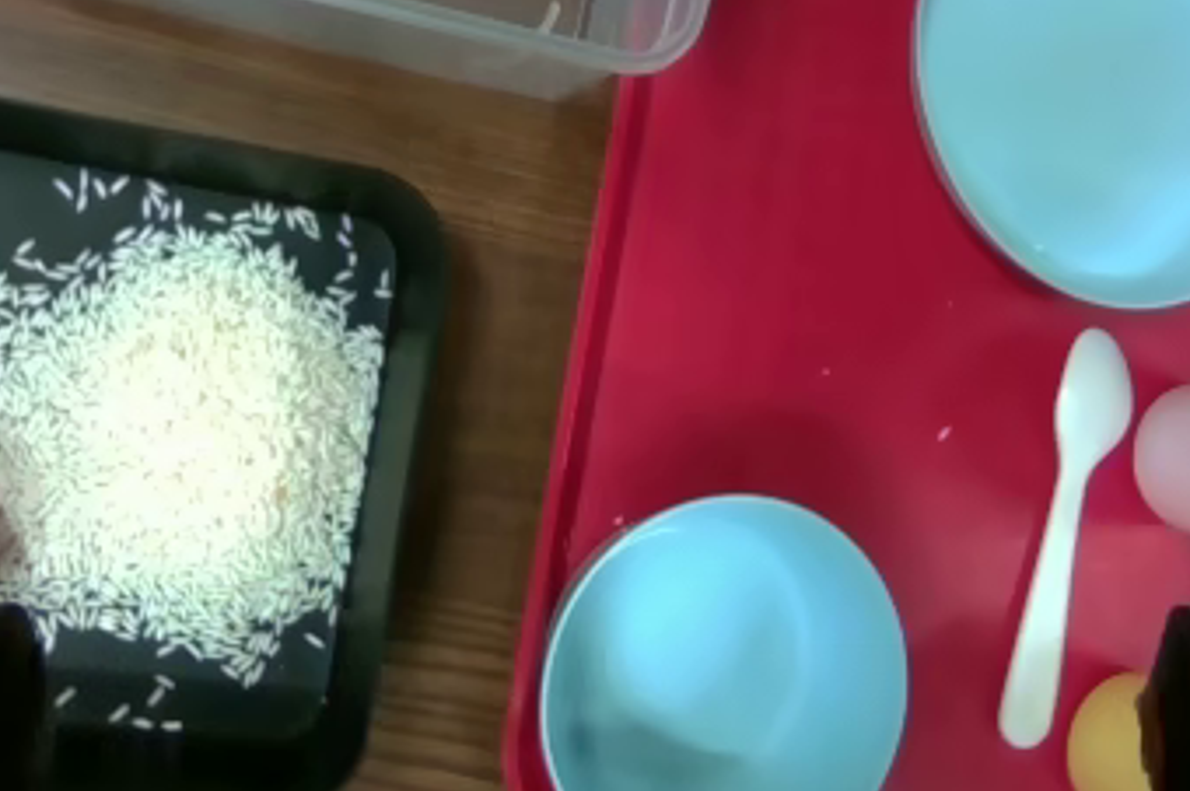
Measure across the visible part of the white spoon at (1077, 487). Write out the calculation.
Physical size: about 15.9 cm
Edge pixels: (1025, 748), (1108, 333)
Size in the image = sqrt((1108 - 1025)^2 + (748 - 333)^2) = 423 px
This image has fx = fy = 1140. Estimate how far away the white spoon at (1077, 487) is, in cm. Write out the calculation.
Distance from the camera = focal length * physical size / size in the image = 1140 * 15.9 / 423 = 42.9 cm
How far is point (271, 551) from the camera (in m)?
0.351
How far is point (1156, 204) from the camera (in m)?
0.452
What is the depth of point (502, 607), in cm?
37.4
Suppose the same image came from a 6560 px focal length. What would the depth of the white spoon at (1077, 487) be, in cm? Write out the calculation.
Distance from the camera = focal length * physical size / size in the image = 6560 * 15.9 / 423 = 246.6 cm
